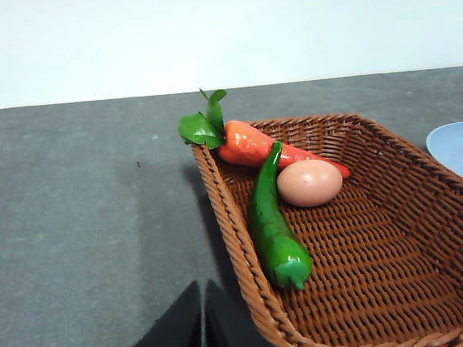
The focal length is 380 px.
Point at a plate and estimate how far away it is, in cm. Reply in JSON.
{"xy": [445, 139], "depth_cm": 46.4}
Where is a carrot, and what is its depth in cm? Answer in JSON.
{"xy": [248, 146], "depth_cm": 36.8}
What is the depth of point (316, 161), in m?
0.355
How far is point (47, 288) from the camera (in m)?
0.305
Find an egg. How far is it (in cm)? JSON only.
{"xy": [310, 182], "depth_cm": 33.8}
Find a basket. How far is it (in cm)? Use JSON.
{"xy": [375, 316], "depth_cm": 25.5}
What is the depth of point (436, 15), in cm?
76.9
